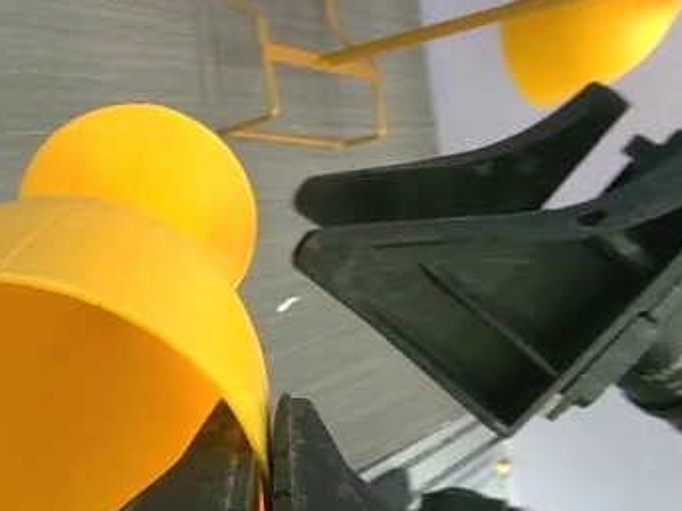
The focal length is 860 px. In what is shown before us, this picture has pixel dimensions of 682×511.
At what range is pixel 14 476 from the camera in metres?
0.155

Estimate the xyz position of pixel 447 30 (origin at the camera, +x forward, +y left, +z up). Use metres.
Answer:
(0.605, -0.072, 0.154)

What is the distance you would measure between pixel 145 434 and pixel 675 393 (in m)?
0.185

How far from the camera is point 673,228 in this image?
23.9cm

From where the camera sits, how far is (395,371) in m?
0.786

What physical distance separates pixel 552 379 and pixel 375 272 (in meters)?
0.060

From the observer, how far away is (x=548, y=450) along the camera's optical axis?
92.0 centimetres

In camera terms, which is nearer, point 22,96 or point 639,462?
point 22,96

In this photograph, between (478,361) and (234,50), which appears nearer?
(478,361)

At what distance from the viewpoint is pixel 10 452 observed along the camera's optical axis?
0.511 feet

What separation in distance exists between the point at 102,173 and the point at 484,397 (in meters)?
0.129

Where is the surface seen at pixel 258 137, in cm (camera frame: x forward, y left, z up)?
(65.5, 6.4, 8.9)

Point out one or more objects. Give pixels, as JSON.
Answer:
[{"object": "wine glass", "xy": [10, 357]}]

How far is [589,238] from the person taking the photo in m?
0.237

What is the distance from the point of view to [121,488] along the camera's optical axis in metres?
0.162

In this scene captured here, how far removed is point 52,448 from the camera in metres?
0.160

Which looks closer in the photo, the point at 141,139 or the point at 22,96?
the point at 141,139

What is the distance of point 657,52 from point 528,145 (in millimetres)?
571
